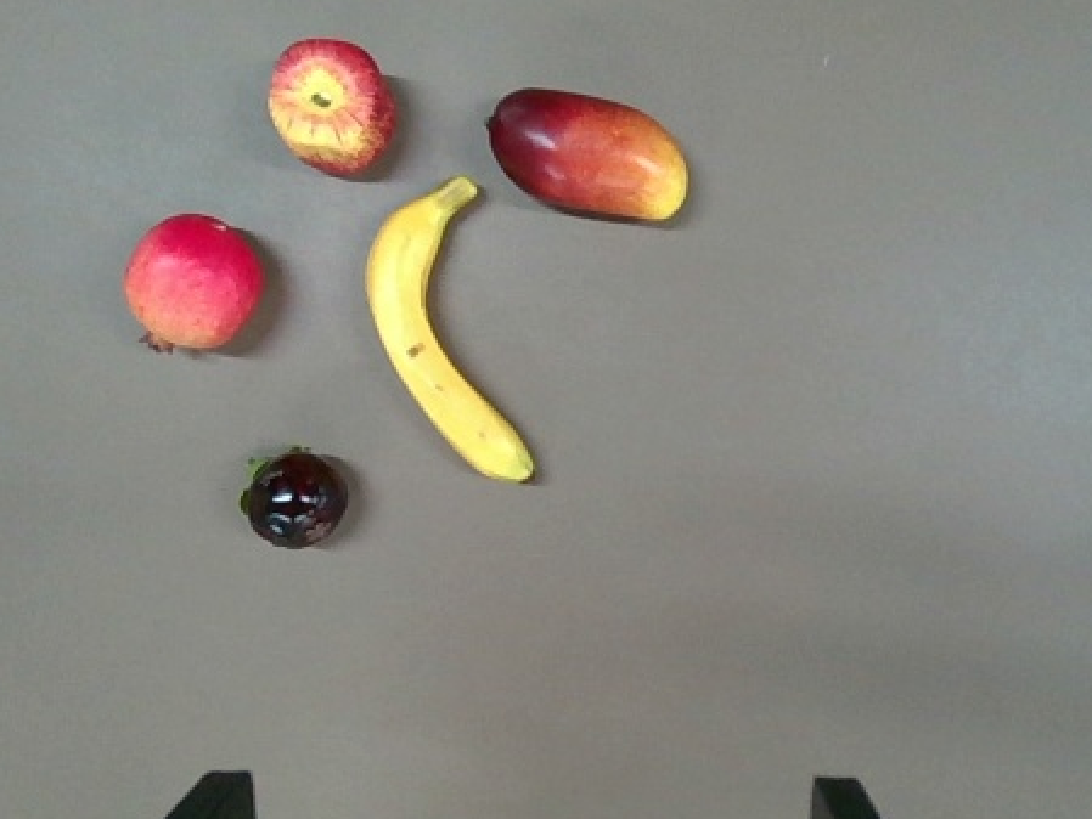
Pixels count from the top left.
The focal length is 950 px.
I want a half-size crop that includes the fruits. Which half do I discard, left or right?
Right.
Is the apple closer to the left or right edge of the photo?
Left.
